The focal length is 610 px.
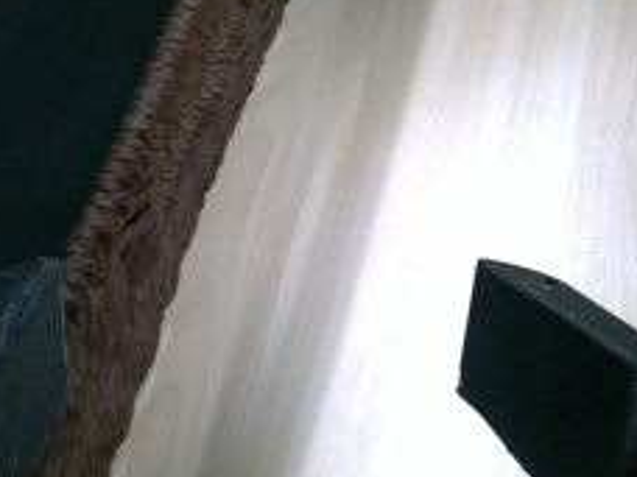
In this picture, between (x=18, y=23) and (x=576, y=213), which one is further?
(x=576, y=213)

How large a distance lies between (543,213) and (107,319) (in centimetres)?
19.0

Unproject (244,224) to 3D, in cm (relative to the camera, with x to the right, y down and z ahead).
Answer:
(-3.2, -0.6, 25.2)

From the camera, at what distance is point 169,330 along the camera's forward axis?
23.4 cm

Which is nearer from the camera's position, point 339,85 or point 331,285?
point 331,285

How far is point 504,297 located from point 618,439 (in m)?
0.025

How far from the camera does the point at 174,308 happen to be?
0.237 meters

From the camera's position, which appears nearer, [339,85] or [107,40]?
[107,40]

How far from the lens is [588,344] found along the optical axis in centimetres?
8.0

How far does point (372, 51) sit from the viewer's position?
11.35 inches

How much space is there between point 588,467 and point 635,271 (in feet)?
0.672

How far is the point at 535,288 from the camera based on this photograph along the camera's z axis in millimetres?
93

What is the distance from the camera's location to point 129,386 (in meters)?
0.199

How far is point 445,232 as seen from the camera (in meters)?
0.260

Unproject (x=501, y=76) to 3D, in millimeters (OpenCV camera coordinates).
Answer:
(79, -72, 290)

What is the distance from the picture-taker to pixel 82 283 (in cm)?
11.7

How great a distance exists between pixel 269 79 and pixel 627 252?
0.164 m
